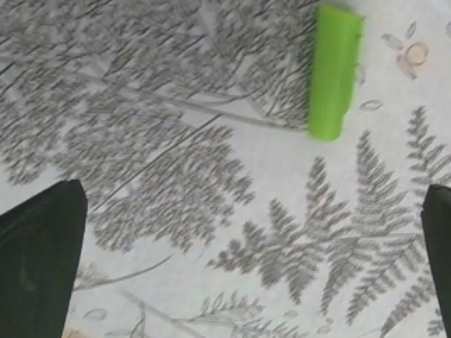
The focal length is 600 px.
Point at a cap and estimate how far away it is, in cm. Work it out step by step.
Location: (334, 71)
Opposite edges: (327, 141), (340, 6)
Apparent size = sqrt((340 - 327)**2 + (141 - 6)**2) = 136 px
Real size ~ 4.2 cm
Distance from the camera = focal length * real size / apparent size = 600 * 4.2 / 136 = 18.5 cm
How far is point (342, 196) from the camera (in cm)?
20.7
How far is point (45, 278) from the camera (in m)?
0.119
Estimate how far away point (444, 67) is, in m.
0.194
